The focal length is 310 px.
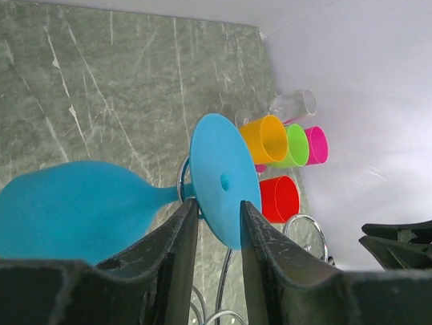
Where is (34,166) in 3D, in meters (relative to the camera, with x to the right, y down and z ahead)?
(-0.242, 0.004, 0.420)

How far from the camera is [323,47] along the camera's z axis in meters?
0.83

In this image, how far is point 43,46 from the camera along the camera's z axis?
0.45 m

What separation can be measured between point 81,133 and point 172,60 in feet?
0.83

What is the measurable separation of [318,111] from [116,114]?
0.59m

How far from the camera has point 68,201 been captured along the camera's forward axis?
158mm

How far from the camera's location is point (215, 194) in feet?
0.55

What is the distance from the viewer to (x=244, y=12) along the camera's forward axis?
75.0cm

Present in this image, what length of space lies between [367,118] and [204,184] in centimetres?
77.1

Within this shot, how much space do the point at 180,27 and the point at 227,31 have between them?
16.5cm

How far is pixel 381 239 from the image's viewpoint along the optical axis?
17.23 inches

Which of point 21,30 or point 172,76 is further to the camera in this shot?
point 172,76

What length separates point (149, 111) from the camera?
57.0 centimetres

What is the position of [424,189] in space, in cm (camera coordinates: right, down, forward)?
(52.0, 6.8, 76.5)

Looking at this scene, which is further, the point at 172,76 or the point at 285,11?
the point at 285,11

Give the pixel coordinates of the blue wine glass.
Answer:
(70, 210)

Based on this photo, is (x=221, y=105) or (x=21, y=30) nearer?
(x=21, y=30)

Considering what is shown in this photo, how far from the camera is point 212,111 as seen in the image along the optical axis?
0.69 meters
